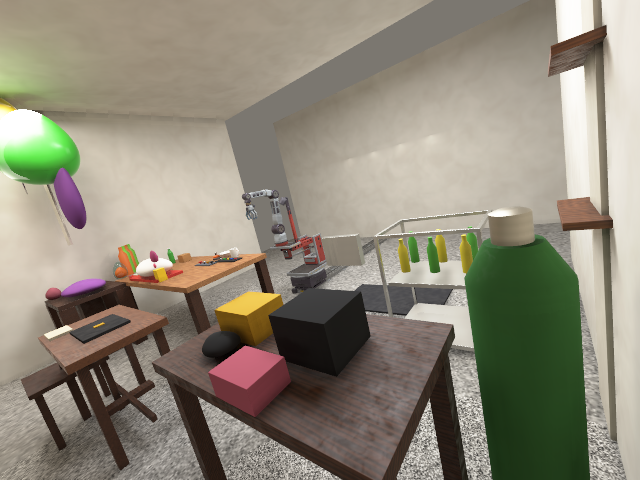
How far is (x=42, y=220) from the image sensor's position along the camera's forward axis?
134.11 inches

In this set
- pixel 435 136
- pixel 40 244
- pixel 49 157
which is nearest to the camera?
pixel 49 157

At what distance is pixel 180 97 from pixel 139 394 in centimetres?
378.4

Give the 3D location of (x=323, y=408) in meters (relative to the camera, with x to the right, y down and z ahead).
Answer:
(0.009, 0.451, 0.754)

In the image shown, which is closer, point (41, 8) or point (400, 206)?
point (41, 8)

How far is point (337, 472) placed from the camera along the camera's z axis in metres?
0.615

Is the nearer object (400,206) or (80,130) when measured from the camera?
(80,130)

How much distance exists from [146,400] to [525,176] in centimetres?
534.2

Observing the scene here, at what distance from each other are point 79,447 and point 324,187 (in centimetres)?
550.7

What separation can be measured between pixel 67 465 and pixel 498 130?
5.801 meters

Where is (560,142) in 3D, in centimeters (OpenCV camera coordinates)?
(330.8, -134.1, 387.7)

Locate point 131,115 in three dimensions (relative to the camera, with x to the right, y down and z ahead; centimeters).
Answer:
(-282.1, -186.3, 421.9)

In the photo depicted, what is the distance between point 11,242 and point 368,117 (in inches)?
215.07

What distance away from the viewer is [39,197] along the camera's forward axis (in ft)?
11.149

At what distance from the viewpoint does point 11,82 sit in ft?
9.080

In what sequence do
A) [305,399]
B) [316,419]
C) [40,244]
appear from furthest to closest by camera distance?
[40,244]
[305,399]
[316,419]

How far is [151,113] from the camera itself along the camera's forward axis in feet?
14.290

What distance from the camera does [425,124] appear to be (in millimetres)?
4815

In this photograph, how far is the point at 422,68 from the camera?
4602 mm

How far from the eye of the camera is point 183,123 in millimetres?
4827

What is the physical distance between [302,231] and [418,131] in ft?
11.782

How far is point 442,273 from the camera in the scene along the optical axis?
2.099m
